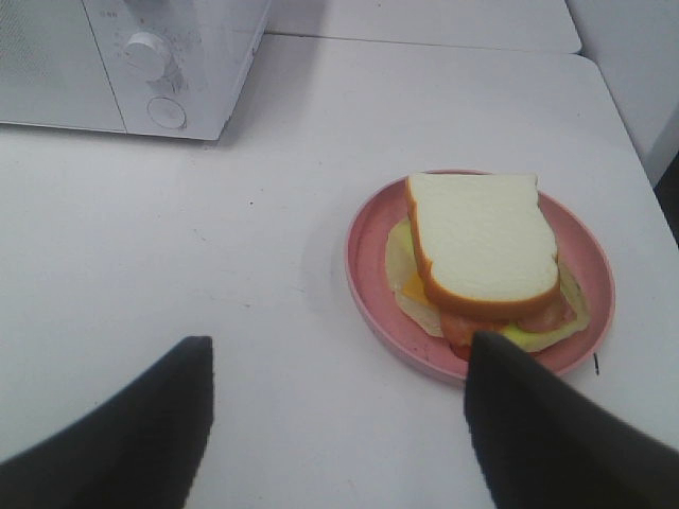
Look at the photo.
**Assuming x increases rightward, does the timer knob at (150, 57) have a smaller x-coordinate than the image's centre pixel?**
yes

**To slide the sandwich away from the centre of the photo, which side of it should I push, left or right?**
left

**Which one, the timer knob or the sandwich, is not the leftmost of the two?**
the sandwich

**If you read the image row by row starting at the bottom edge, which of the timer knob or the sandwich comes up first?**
the sandwich

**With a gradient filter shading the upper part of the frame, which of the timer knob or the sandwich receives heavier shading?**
the timer knob

